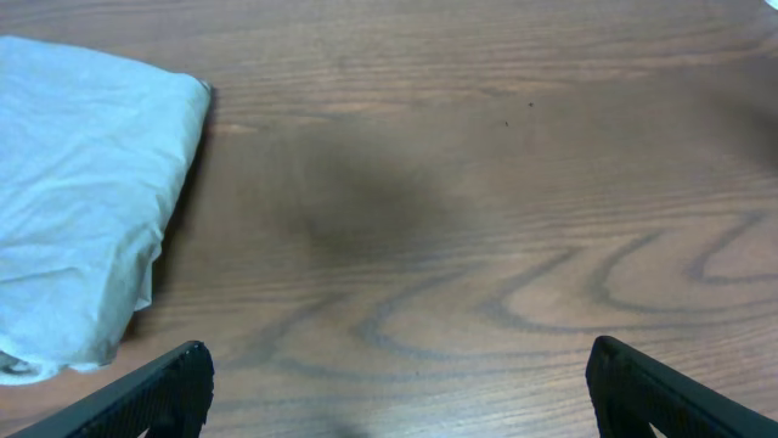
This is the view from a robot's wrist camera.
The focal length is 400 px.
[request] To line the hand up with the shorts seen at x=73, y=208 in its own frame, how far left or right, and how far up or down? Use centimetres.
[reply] left 23.5 centimetres, then down 4.8 centimetres
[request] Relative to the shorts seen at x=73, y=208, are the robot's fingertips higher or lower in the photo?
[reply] lower
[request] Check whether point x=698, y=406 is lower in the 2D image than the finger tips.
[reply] yes
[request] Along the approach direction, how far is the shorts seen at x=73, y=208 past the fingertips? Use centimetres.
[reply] roughly 19.1 centimetres
